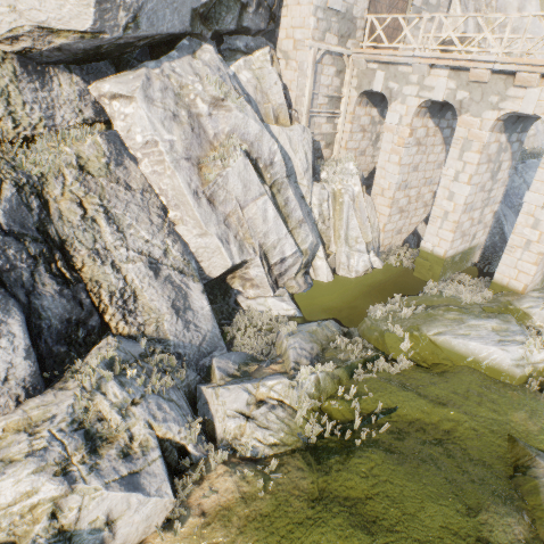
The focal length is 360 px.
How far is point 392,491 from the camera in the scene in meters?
6.20

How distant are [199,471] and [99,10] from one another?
33.8 feet

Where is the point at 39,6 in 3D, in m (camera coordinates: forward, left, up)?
(8.47, 5.20, 6.02)

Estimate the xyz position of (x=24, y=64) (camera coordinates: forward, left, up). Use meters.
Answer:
(9.18, 5.94, 5.05)

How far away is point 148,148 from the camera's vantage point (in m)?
10.4

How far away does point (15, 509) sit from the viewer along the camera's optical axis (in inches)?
220

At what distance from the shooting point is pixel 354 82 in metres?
15.2

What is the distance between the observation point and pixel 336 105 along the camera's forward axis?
15.6 metres

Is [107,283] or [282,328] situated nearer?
[107,283]

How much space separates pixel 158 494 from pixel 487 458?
239 inches

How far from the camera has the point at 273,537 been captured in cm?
601

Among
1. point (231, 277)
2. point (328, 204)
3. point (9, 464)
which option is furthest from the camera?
point (328, 204)

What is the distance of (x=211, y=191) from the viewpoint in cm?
1102

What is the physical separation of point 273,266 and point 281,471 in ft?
22.8

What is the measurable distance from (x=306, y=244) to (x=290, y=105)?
630 cm

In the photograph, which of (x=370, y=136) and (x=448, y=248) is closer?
(x=448, y=248)

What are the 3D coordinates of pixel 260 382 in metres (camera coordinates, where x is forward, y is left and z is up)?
(8.48, 0.23, -2.51)

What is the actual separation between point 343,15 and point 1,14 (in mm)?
11212

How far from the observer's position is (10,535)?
219 inches

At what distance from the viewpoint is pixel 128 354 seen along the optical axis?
839 cm

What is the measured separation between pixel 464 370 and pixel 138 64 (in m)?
12.6

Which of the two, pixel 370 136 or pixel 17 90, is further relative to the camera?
pixel 370 136

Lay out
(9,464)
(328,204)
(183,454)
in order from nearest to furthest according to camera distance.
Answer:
(9,464)
(183,454)
(328,204)
